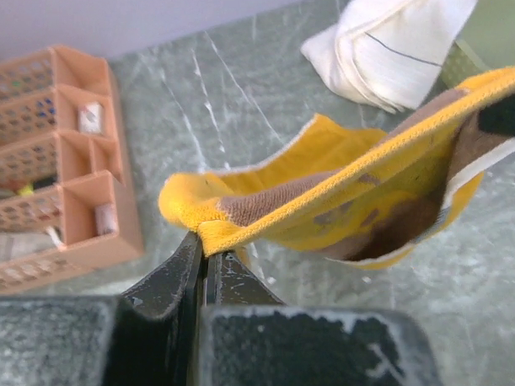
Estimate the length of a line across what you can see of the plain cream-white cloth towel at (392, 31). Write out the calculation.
Real size: about 14.9 cm
Edge pixels: (346, 7), (444, 60)
Apparent size = sqrt((444 - 346)^2 + (60 - 7)^2) = 111 px
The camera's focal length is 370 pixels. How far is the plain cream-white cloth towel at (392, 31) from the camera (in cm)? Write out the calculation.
Depth = focal length * real size / apparent size = 370 * 14.9 / 111 = 49.7 cm
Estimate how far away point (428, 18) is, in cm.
47.6
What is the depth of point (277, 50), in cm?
59.5
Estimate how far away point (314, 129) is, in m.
0.508
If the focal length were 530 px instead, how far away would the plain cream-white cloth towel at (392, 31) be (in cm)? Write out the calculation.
Depth = focal length * real size / apparent size = 530 * 14.9 / 111 = 71.1 cm
